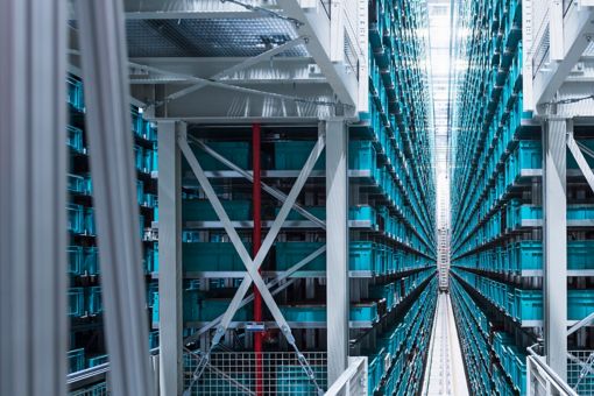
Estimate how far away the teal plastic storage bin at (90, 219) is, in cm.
1025.8
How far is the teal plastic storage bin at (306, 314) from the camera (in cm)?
626.6
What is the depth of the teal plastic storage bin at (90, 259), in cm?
1010.2
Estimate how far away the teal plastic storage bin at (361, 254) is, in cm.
654.3
